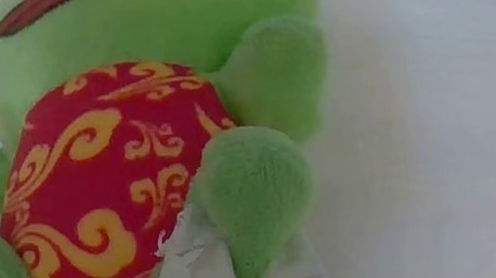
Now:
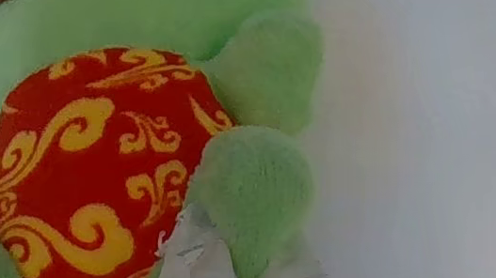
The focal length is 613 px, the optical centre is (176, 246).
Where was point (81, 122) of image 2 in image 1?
moved
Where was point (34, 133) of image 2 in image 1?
moved
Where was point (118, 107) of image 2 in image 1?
moved
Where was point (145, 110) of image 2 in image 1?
moved
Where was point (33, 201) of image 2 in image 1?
moved
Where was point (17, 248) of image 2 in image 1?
moved
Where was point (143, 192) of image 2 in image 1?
moved
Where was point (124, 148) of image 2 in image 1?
moved
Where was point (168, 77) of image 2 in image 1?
moved
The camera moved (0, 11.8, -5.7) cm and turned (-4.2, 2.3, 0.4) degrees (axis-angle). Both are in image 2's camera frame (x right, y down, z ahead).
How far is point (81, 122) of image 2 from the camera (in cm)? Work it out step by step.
In image 1: it moved, so can't triangulate
Depth ≈ 14.4 cm
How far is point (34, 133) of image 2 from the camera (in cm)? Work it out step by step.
In image 1: it moved, so can't triangulate
Depth ≈ 14.7 cm
